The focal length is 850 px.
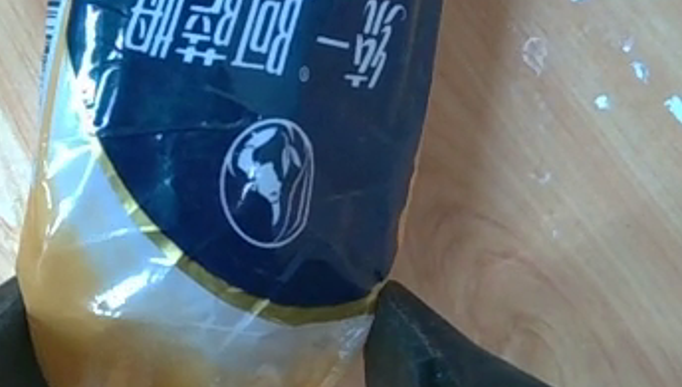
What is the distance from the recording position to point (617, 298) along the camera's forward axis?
0.15 meters

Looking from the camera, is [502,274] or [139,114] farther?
[502,274]

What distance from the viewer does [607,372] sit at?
15.2 centimetres

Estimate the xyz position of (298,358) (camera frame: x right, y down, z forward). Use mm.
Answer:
(-6, 23, 122)

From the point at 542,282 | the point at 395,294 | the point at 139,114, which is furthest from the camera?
the point at 542,282

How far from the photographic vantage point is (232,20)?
0.11 metres

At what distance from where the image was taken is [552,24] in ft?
0.49

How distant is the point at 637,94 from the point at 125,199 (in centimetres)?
8.7

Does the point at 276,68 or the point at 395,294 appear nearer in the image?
the point at 276,68

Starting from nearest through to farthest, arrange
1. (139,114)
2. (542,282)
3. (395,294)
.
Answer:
(139,114) < (395,294) < (542,282)

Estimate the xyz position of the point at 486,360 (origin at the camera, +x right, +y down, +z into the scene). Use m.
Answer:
(0.017, 0.020, 0.105)

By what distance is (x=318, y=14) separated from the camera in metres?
0.11

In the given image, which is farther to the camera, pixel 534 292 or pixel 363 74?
pixel 534 292

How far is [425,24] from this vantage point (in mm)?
127

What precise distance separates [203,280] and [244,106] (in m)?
0.02

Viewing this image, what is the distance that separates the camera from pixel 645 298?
5.87 inches

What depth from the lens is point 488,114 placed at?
156 mm

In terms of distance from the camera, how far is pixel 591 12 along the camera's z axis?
0.15 m

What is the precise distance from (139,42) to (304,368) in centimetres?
5.2

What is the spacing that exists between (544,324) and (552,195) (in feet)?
0.07

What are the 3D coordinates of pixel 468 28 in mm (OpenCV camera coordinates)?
(22, -30, 156)

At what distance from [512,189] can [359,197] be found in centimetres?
4.3
